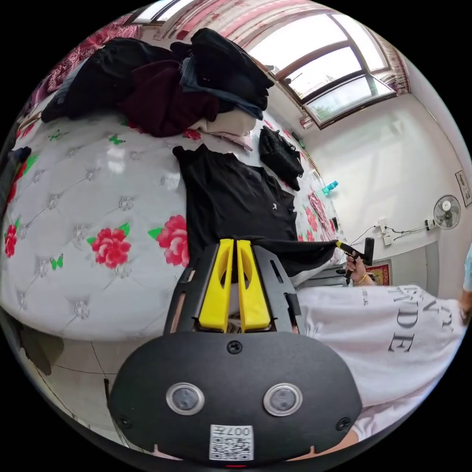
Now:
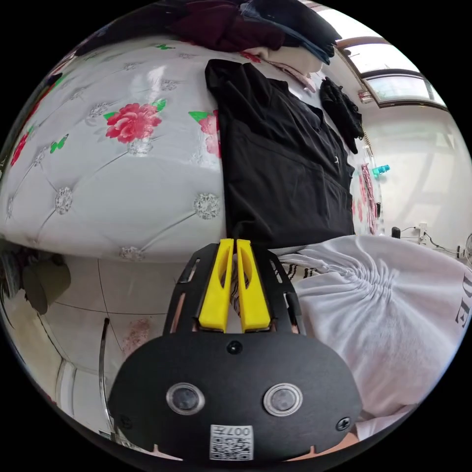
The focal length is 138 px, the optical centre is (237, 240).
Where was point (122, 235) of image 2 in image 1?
[129, 328]
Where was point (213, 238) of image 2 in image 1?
hidden
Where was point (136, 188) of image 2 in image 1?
[130, 300]
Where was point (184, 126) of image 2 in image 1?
[147, 246]
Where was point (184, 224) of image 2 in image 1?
[165, 315]
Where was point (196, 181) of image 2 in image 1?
[165, 287]
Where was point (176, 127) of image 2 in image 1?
[142, 249]
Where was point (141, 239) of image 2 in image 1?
[142, 328]
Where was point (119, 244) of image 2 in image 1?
[129, 333]
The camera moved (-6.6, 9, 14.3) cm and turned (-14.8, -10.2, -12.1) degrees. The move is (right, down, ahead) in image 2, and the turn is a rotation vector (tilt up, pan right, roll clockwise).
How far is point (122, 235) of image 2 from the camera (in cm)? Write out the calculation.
Match in image 1: (129, 328)
Lens distortion: too large to triangulate
Depth by eye ≈ 15.9 cm
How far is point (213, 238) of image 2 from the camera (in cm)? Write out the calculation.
Match in image 1: hidden, so can't triangulate
Depth by eye ≈ 22.6 cm
